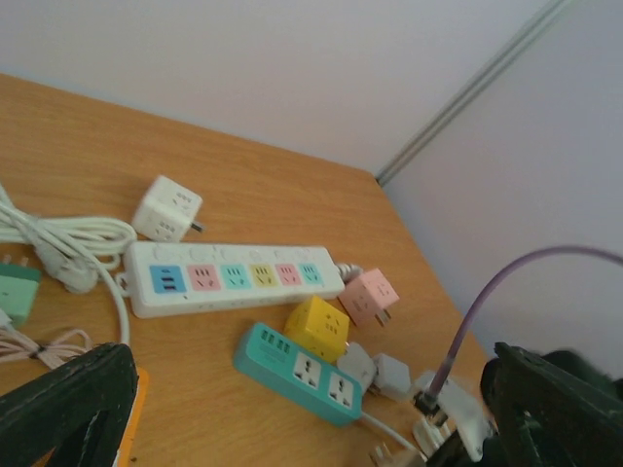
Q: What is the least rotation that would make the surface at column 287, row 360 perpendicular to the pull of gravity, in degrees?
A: 0 degrees.
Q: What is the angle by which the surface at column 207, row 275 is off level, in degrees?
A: 0 degrees.
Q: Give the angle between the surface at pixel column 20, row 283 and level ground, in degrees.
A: 3 degrees.
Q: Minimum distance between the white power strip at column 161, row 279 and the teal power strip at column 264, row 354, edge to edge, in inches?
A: 1.2 in.
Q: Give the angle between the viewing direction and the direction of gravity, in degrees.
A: 57 degrees.
